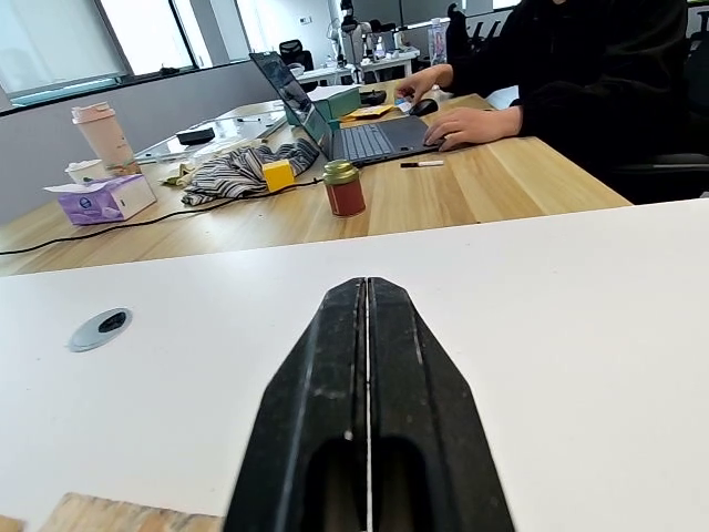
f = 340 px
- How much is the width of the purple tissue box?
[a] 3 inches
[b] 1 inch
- [a]
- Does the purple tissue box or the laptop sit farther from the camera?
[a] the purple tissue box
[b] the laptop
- [b]
